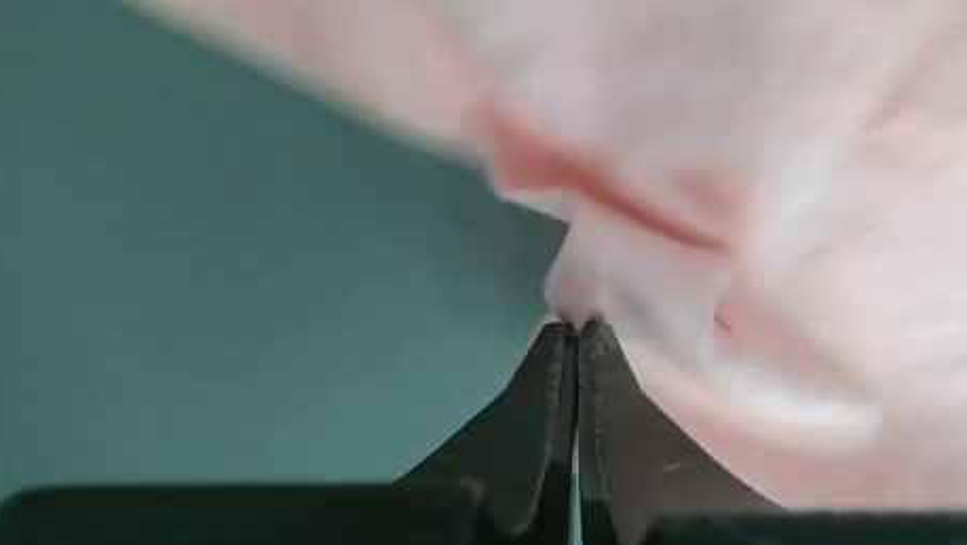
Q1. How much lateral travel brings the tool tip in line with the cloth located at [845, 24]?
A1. Around 4.9 cm to the right.

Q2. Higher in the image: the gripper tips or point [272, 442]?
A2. In the image, the gripper tips appear higher than point [272, 442].

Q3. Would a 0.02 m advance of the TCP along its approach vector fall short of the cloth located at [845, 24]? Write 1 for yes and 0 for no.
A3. 1

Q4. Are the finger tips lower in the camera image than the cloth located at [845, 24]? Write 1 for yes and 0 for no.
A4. 1.

